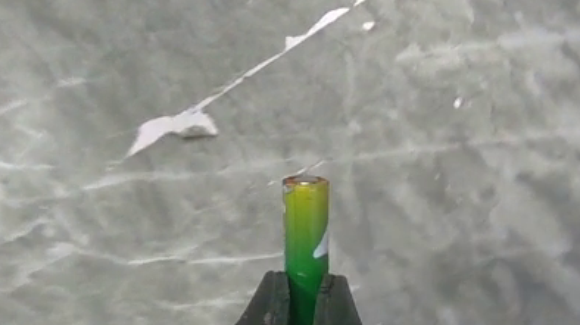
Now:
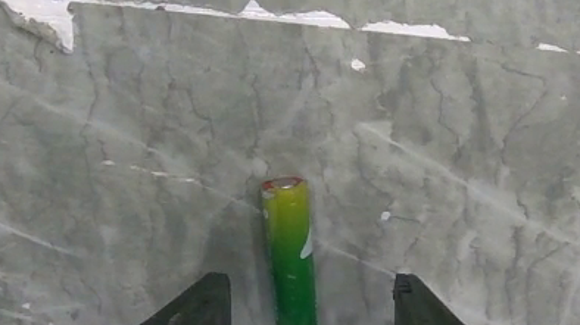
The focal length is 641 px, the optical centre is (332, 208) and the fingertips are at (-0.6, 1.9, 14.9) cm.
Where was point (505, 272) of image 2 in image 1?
out of view
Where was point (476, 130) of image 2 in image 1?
[475, 5]
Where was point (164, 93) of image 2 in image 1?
[275, 121]
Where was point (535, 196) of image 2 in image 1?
[556, 15]
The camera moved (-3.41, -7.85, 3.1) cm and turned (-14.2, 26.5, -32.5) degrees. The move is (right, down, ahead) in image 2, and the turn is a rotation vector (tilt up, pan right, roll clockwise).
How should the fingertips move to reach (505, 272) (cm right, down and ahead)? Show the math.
In image 1: out of view, so can't triangulate
Estimated depth ≈ 16.3 cm
Right of the camera = (x - centre x) * depth / focal length = (505 - 332) * 16.3 / 641 = 4.4 cm
Down from the camera = (y - centre y) * depth / focal length = (272 - 208) * 16.3 / 641 = 1.6 cm
Offset = (right, down, depth) - fingertips = (4.4, 1.6, 16.3) - (-0.6, 1.9, 14.9) = (5.0, -0.3, 1.4) cm
Would the fingertips close on that exact spot? maybe
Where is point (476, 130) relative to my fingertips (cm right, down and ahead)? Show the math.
In image 1: (475, 5)
Lens distortion: small
Without the rotation = (475, 5) rotated by (14.2, -26.5, 32.5) degrees = (328, -135)
Disparity in y = -135 - 130 = -265 px
Pixels from centre = -135 - 208 = -343 px
Depth = (focal length * move down - pixels from centre * move ahead) / disparity = (641 * (-7.85) - (-343) * 3.1) / (-265) = (-5031.85 - (-1063.3)) / (-265) = -3968.55 / (-265) = 15.0 cm
Right of the camera = (x - centre x) * depth / focal length = (476 - 332) * 15.0 / 641 = 3.4 cm
Down from the camera = (y - centre y) * depth / focal length = (130 - 208) * 15.0 / 641 = -1.8 cm
Offset = (right, down, depth) - fingertips = (3.4, -1.8, 15.0) - (-0.6, 1.9, 14.9) = (4.0, -3.7, 0.1) cm
Would the fingertips close on that exact spot? no
